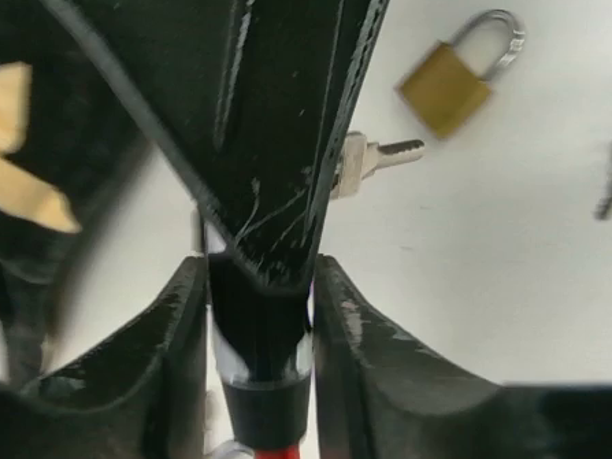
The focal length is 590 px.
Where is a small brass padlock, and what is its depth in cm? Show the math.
Position in the image: (444, 91)
Endpoints: (417, 116), (516, 17)
Size in pixels = √((516 − 417)² + (116 − 17)²) = 140 px
Physical size ≈ 5.9 cm
Depth = focal length × physical size / size in pixels = 590 × 5.9 / 140 = 24.9 cm
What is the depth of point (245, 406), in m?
0.147
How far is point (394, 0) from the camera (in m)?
0.308
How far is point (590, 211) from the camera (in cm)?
22.4
